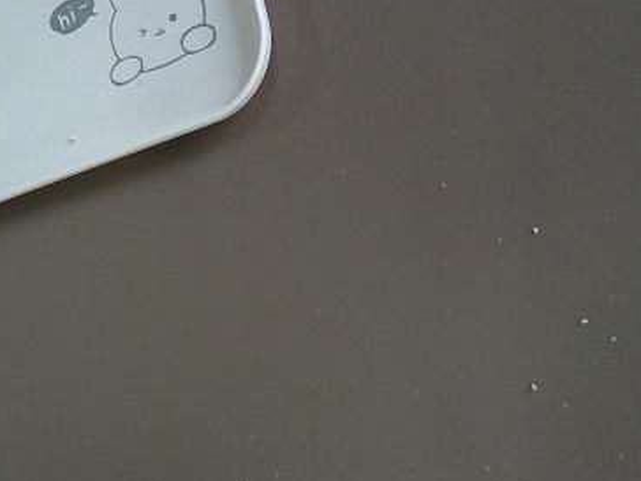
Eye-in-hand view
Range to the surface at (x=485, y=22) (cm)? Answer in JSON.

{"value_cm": 31.6}

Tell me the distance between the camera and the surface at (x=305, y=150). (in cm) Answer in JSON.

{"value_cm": 34.6}

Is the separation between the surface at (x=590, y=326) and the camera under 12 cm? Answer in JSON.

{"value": false}

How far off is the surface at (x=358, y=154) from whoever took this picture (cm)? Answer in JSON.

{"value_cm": 33.7}

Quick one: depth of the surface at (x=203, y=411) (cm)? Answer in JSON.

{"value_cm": 37.0}

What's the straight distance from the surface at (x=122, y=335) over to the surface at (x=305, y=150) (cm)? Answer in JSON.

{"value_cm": 12.9}

